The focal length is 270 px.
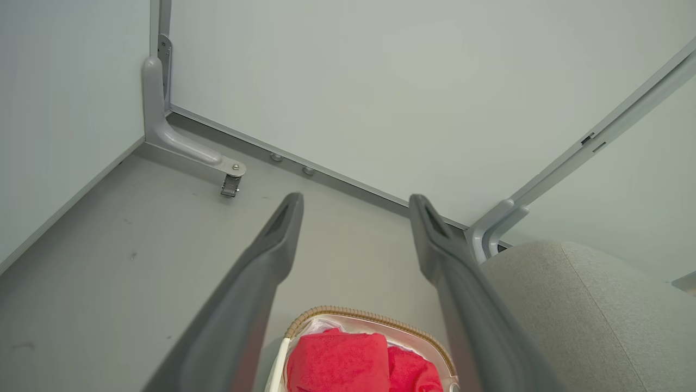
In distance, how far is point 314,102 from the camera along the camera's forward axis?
1.985ft

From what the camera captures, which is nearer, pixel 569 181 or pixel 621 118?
pixel 621 118

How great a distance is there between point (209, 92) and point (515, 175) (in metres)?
0.80

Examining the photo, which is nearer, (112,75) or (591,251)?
(112,75)

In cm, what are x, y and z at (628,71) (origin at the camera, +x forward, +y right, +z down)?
(52.2, 58.3, -24.0)

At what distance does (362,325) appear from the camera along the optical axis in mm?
426

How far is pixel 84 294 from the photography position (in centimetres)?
38.8

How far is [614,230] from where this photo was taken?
2.759 feet

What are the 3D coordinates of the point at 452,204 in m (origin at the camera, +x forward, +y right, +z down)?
(0.799, 0.312, 0.052)

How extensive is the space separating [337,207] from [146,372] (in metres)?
0.52

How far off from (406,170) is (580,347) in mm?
486

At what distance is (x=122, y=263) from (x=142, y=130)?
252 millimetres

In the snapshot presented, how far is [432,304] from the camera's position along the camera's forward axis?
68.2 cm

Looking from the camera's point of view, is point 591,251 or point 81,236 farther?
point 591,251

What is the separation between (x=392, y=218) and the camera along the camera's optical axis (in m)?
0.84

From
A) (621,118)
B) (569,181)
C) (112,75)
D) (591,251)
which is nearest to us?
(112,75)

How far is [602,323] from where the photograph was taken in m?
0.40

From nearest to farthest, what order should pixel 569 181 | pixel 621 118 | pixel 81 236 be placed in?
pixel 81 236, pixel 621 118, pixel 569 181

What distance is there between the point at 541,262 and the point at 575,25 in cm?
45.2

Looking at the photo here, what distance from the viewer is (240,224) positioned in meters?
0.59

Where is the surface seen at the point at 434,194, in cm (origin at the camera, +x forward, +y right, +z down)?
(77.5, 25.0, 2.1)

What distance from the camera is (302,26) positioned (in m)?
0.50

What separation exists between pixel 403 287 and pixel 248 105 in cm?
58.5
